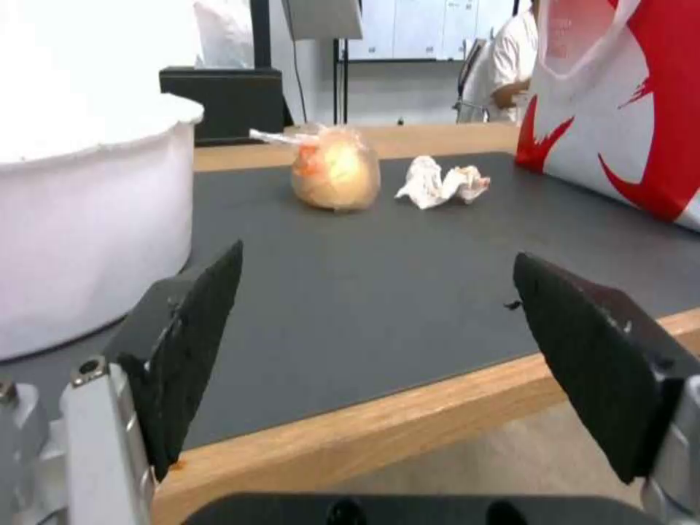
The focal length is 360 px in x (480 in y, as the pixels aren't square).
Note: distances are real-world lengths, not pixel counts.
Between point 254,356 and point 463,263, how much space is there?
0.612 feet

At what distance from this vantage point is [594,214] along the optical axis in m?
0.40

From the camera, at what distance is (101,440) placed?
6.1cm

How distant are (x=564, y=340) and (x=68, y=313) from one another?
9.35 inches

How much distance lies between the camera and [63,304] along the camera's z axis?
0.19 m

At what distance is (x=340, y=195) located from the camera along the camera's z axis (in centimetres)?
36.7

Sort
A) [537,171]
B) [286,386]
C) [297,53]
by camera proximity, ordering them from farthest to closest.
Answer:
[297,53]
[537,171]
[286,386]

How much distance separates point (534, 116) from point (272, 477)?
52.8cm

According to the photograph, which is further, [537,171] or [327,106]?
[327,106]

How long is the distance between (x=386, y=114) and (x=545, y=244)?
3.00 m

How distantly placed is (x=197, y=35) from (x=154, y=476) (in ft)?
2.06

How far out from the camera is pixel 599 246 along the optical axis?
33.3 centimetres

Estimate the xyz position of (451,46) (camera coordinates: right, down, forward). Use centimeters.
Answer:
(87.5, -139.8, 301.3)

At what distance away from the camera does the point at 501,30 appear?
205.9cm

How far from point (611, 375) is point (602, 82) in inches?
16.95

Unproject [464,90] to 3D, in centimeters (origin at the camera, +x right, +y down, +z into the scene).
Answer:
(74.8, -84.5, 228.3)

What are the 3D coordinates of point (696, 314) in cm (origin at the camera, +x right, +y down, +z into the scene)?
(25.2, 2.8, 25.4)

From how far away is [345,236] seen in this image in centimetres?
34.1

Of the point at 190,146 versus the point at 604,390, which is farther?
the point at 190,146

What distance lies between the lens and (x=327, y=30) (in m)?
1.77

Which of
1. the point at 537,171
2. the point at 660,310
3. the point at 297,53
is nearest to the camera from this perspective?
the point at 660,310

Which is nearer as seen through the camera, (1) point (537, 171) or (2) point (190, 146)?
(2) point (190, 146)

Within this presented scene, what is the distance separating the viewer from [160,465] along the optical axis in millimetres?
79
